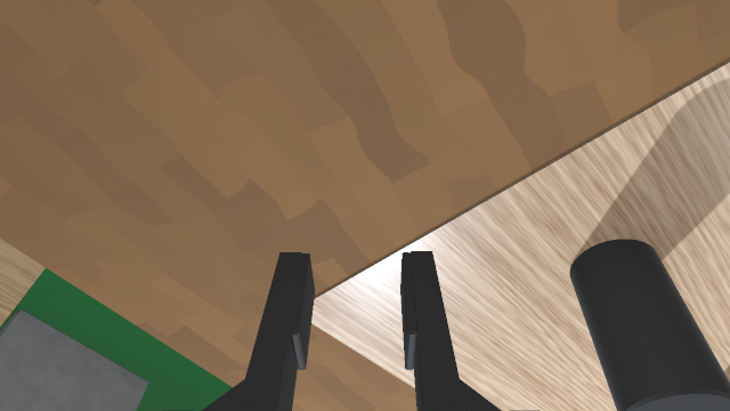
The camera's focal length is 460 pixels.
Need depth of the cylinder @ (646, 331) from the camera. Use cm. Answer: 19.8
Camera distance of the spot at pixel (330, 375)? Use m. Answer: 0.353
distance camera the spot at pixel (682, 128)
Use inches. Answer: 7.6
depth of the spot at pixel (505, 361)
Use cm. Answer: 32.2
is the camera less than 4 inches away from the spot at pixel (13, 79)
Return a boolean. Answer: False
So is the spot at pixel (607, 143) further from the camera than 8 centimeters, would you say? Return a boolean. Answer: True
